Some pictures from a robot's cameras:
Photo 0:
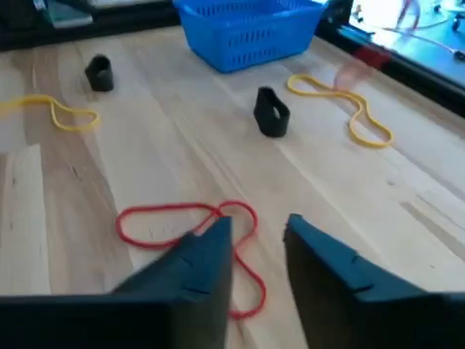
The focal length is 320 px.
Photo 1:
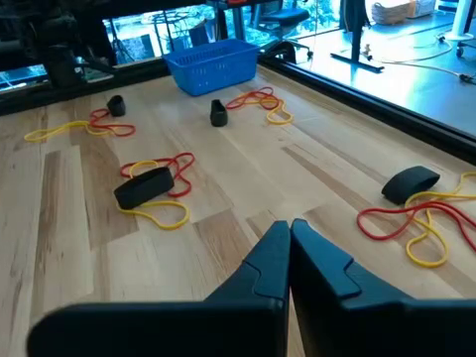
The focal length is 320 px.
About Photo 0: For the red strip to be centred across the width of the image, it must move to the right.
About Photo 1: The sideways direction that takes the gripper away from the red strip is left.
